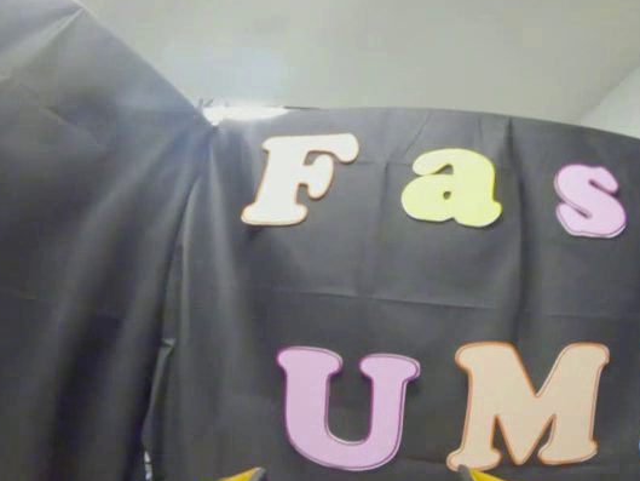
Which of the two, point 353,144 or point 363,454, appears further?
point 353,144

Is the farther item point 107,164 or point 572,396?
point 107,164

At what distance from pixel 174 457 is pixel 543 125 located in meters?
1.418

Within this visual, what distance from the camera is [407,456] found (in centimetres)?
68.3

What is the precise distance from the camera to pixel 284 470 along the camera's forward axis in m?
0.734

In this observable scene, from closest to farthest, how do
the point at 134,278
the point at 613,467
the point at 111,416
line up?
1. the point at 613,467
2. the point at 111,416
3. the point at 134,278

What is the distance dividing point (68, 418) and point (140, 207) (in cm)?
60.2

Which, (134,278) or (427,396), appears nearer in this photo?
(427,396)

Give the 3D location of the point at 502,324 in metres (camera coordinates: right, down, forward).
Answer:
(0.381, 0.190, 0.749)

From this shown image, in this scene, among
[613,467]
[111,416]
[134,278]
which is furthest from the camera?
[134,278]

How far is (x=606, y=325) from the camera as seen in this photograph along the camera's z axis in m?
0.686

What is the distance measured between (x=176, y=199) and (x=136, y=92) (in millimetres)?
379

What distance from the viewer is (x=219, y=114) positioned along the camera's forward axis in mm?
1247

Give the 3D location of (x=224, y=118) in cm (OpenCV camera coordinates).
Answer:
(-32.0, -47.2, 123.6)

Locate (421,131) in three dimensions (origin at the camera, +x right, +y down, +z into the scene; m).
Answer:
(0.258, -0.348, 1.018)

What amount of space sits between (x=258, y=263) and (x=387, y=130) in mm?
530

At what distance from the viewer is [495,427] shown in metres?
0.663

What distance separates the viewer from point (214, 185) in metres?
1.094

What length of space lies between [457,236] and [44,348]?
944mm

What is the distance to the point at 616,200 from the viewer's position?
2.636 feet

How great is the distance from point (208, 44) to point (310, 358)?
1.724 meters

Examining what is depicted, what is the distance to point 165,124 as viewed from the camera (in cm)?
102.9

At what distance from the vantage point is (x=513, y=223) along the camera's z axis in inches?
33.17
